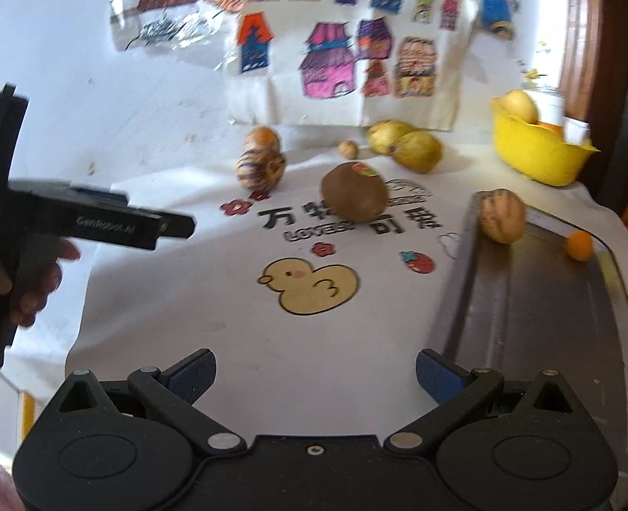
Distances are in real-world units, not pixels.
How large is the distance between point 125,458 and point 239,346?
14.3cm

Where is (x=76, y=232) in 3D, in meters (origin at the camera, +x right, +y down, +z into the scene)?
(-0.128, -0.015, 0.132)

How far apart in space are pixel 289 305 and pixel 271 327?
2.2 centimetres

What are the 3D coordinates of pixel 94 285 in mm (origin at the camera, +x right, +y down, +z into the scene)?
(-187, 22, 216)

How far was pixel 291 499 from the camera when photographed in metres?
0.039

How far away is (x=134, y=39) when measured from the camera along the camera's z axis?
0.835 ft

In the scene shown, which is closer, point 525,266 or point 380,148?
point 525,266

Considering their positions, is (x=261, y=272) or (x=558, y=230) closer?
(x=261, y=272)

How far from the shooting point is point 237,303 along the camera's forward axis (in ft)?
0.687

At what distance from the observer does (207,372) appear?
110 mm

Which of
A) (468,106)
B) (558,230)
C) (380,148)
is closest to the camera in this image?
(558,230)

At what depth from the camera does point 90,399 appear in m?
0.063

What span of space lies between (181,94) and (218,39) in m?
0.083

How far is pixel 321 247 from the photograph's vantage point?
10.22 inches

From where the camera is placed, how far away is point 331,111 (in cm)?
39.6

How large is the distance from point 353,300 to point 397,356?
53 mm

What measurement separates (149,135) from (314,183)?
0.226 m

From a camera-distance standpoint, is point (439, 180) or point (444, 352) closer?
point (444, 352)

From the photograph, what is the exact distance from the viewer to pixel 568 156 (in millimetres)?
339

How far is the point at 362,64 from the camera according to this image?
1.194 feet

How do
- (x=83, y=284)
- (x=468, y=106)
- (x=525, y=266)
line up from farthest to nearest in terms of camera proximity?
1. (x=468, y=106)
2. (x=525, y=266)
3. (x=83, y=284)

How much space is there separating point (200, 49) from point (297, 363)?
1.186ft

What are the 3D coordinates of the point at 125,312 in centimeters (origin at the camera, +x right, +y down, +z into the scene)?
(-14.0, 4.0, 19.8)
